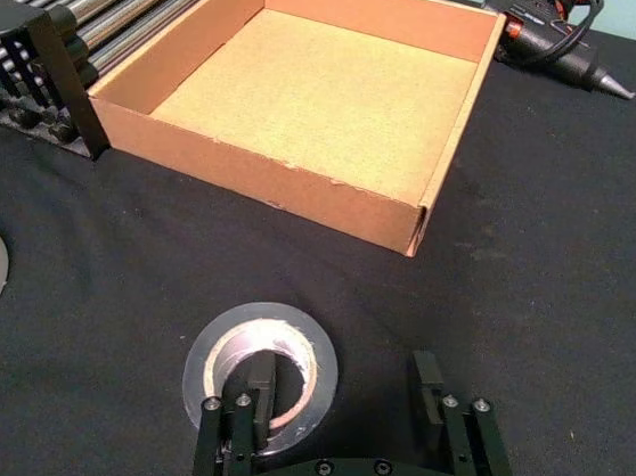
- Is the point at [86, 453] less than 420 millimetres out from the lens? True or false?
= True
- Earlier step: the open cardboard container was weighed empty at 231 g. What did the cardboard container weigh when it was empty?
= It weighed 231 g when empty.
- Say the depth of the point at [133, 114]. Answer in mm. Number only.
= 245
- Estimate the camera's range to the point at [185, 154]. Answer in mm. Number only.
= 254
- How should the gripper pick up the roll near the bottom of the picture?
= Put one finger inside the hole and the other outside the roll, then close gently on its wall.
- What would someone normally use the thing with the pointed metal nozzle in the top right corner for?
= Melting and applying hot glue
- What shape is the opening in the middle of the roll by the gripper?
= Round
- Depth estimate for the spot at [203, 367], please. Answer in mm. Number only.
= 188
